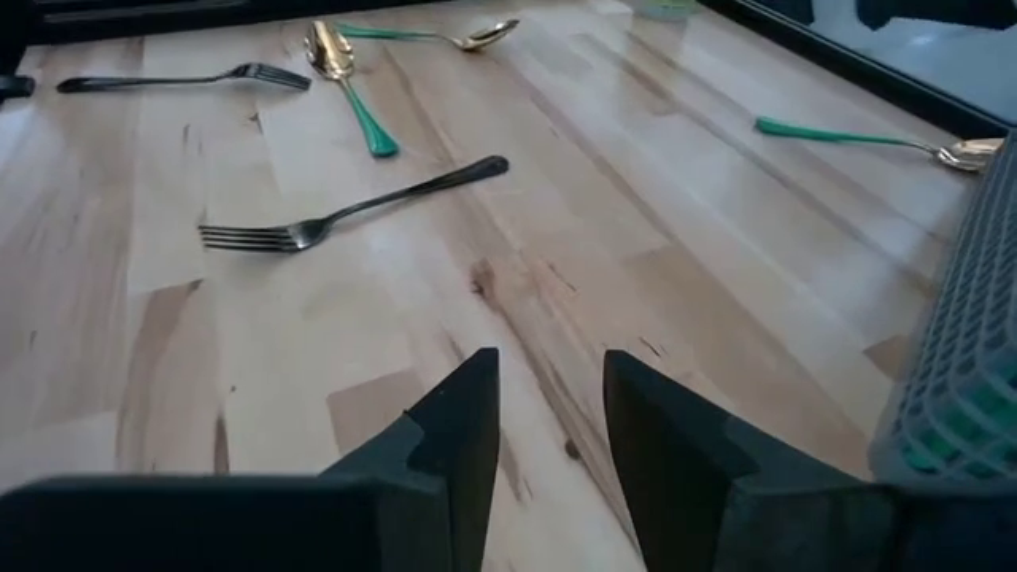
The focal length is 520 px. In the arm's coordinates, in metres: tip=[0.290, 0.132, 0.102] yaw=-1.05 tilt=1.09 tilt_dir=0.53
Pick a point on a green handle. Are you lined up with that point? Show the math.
Green handle: at (383, 145)
Going straight down, the gripper lands at: (534, 542)
Gap right in the image ≈ -0.104 m
Gap up in the image ≈ 0.274 m
Image right, in the arm's axes = (cos(yaw), sin(yaw)) = (cos(-1.05), sin(-1.05)) = (0.498, -0.867)
Image up, in the arm's axes = (-sin(yaw), cos(yaw)) = (0.867, 0.498)
Move = gap right * image right + gap up * image up = -0.104 * (0.498, -0.867) + 0.274 * (0.867, 0.498) = (0.186, 0.227) m
Goal = tip + move = (0.290, 0.132) + (0.186, 0.227) = (0.476, 0.359) m
Length of the move = sqrt(0.186^2 + 0.227^2) = 0.293 m
Lined up (within 0.02 m)? 0.293 >= 0.02, so no
